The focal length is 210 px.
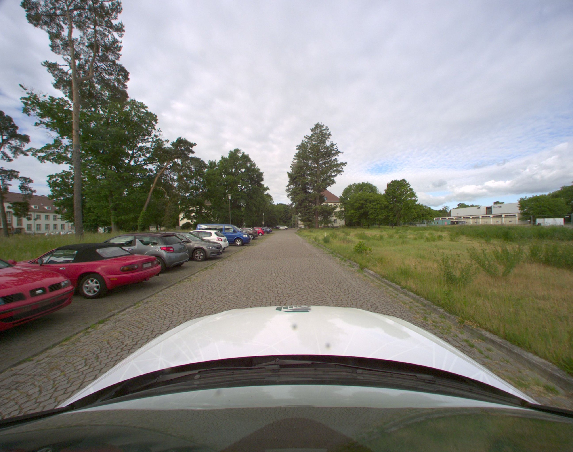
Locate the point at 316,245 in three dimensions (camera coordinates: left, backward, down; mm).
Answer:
(-2175, -17963, 1690)

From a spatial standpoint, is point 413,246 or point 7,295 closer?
point 7,295

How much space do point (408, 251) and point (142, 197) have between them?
4494 centimetres

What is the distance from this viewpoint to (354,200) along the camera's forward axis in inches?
2570

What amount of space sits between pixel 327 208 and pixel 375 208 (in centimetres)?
1372

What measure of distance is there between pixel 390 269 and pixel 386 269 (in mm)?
609

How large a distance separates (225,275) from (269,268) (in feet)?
5.41

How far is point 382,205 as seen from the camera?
52.5m

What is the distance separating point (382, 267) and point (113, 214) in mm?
46416

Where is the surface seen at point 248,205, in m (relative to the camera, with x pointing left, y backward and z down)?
(15.15, -77.39, -6.88)

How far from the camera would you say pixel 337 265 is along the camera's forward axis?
850cm

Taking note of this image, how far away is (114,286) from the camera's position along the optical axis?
513 centimetres

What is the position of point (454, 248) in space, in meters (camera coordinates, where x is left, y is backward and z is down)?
(-9.23, -12.05, 1.32)

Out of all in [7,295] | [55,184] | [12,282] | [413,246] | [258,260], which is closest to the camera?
[7,295]

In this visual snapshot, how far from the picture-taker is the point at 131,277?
17.1ft

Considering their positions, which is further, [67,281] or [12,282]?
[67,281]

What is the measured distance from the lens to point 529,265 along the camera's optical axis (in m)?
6.44

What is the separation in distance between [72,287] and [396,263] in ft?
28.0

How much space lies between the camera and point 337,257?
10600 mm

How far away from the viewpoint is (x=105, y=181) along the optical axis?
114 ft

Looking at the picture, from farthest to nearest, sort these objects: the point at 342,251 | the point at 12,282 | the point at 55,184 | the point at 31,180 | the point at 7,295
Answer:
1. the point at 55,184
2. the point at 31,180
3. the point at 342,251
4. the point at 12,282
5. the point at 7,295

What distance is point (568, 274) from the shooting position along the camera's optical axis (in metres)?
5.53

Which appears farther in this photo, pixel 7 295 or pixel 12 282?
pixel 12 282
